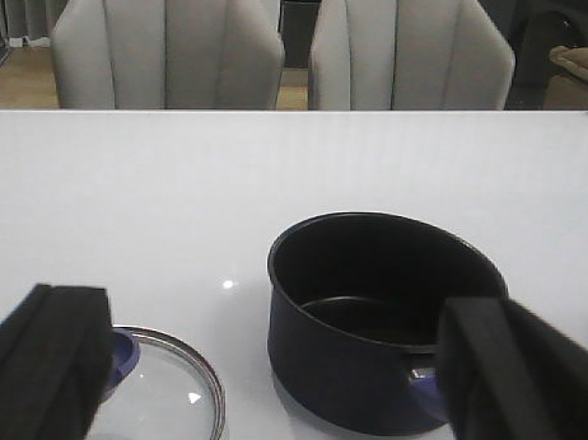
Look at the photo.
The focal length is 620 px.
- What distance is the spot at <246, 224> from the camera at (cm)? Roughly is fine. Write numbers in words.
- Sixty-six centimetres
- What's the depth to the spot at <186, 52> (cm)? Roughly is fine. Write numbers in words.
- One hundred thirty-six centimetres
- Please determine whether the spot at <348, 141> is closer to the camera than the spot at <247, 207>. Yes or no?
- No
